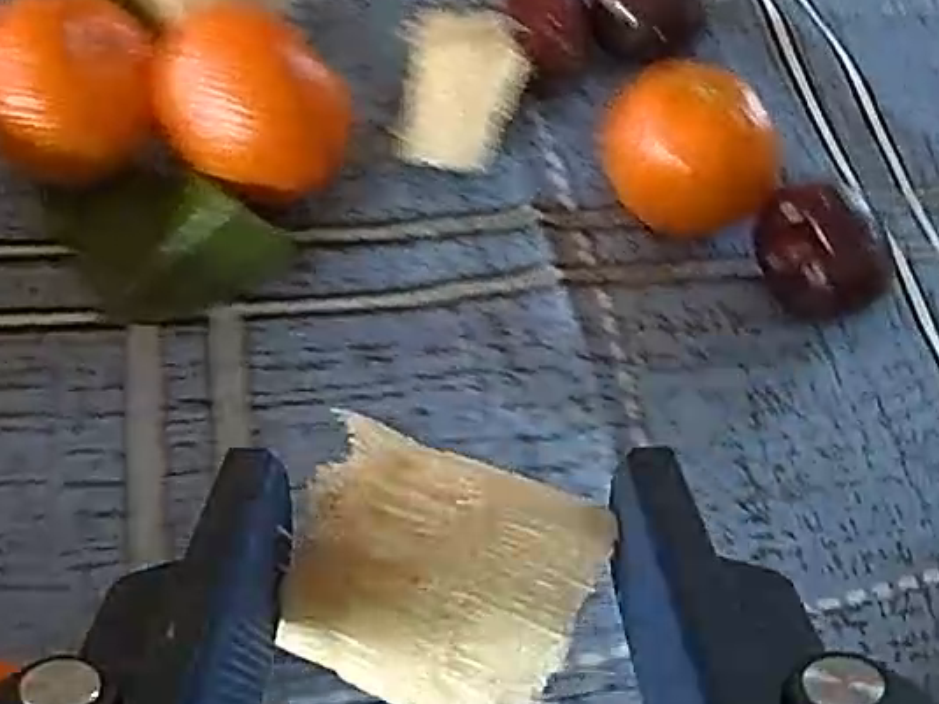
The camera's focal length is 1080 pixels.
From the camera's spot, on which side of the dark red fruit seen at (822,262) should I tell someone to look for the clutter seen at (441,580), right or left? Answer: left
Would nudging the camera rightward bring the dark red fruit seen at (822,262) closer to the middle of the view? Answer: yes
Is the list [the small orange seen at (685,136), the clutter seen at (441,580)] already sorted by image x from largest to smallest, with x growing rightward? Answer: yes
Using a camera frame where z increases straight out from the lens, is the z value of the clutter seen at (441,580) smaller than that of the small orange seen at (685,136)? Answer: yes
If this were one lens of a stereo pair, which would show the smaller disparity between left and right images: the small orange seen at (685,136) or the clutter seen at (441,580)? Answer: the small orange
